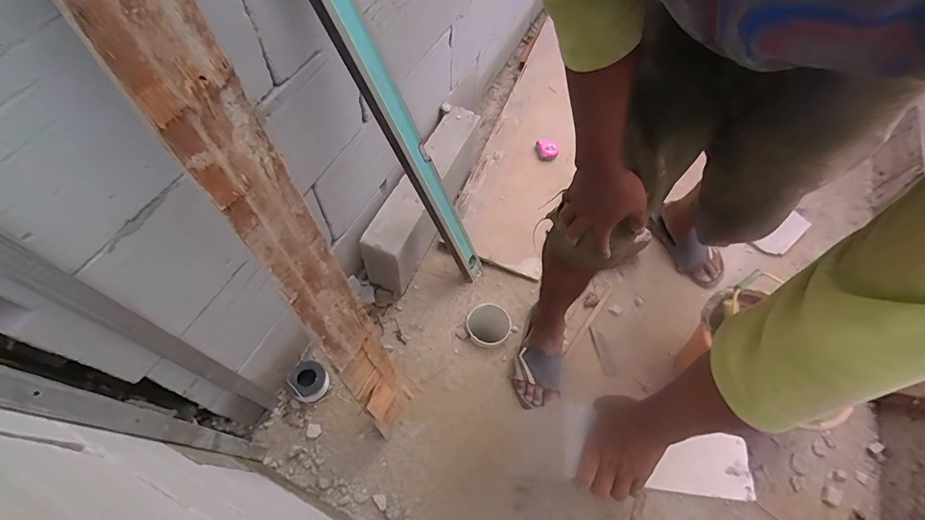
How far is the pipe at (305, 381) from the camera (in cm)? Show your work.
Edge pixels: (308, 359), (308, 403)
Physical span ≈ 10.5 cm
Span in the image = 403 - 359 = 44 px
Focal length ≈ 410 px
Depth = focal length * physical span / span in the image = 410 * 10.5 / 44 = 97.8 cm
